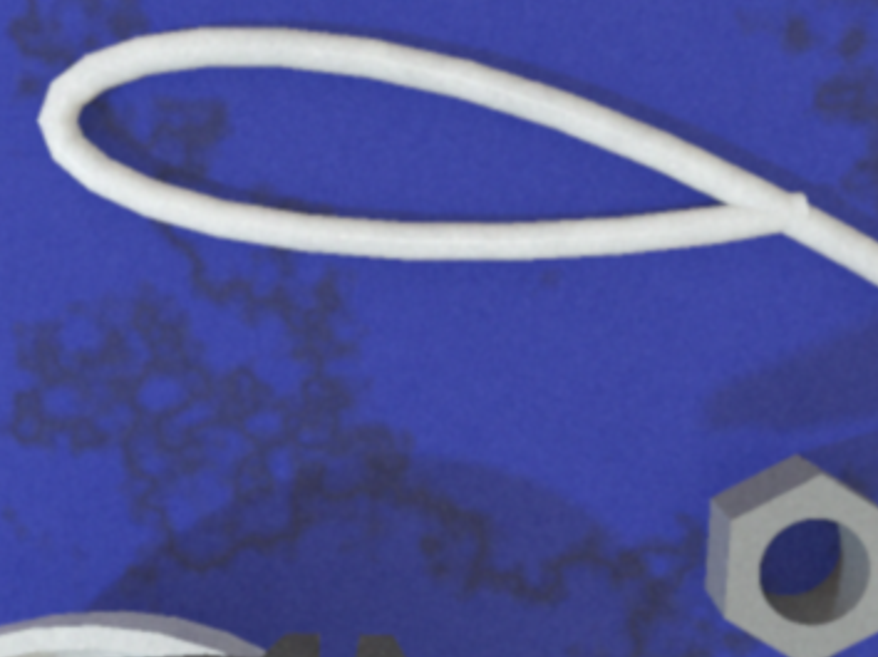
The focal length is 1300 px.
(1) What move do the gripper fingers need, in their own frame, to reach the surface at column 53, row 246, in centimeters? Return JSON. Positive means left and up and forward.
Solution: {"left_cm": 4.7, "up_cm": 4.2, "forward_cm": 5.4}
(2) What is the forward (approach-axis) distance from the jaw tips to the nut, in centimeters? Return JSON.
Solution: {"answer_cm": 4.5}
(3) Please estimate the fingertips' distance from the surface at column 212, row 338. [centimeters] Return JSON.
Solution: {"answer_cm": 6.5}
